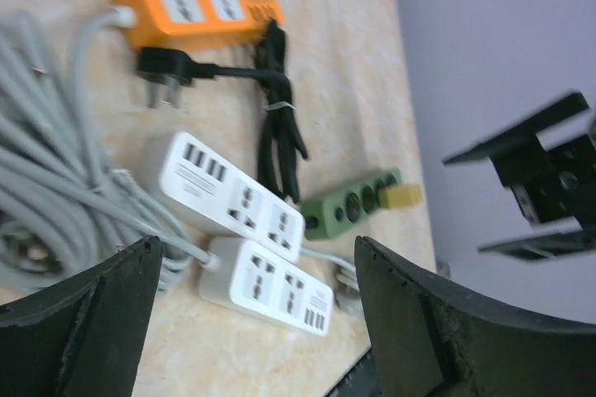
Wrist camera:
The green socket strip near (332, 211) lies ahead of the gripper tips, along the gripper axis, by 16 centimeters.
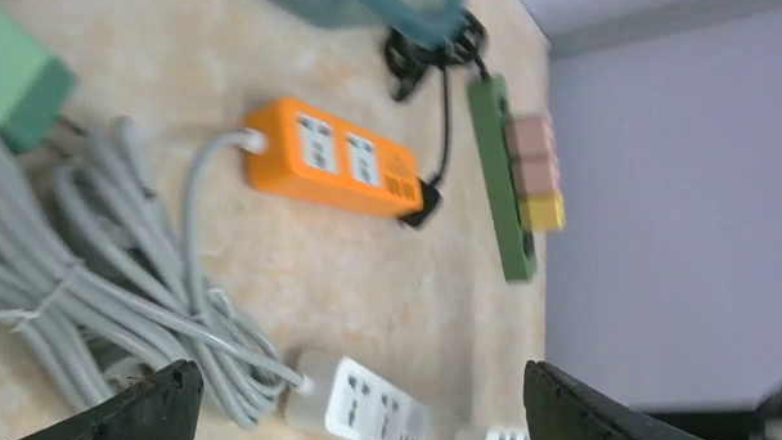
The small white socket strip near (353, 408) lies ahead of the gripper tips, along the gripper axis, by 10 centimeters.
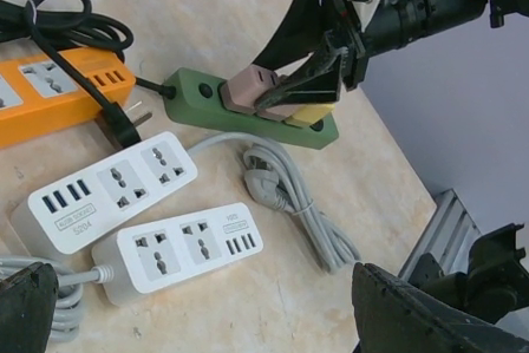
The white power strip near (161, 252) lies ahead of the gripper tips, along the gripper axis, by 13 centimeters.
